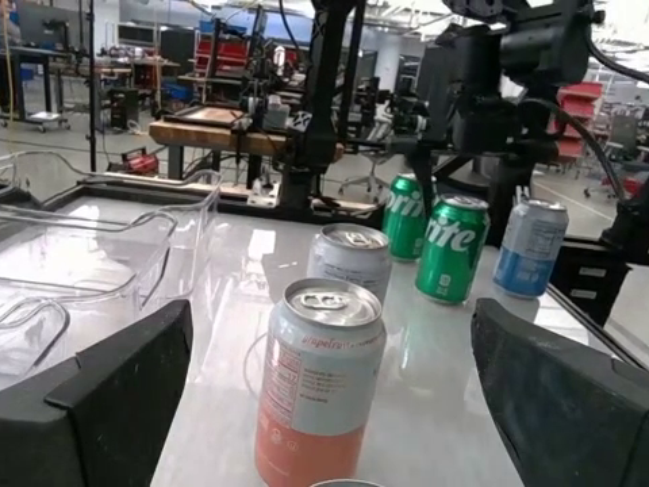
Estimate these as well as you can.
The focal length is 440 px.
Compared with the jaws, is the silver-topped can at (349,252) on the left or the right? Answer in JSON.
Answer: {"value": "right"}
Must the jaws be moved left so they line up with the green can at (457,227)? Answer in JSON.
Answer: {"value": false}
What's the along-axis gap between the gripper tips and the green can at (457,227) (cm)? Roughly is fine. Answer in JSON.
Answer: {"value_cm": 39}
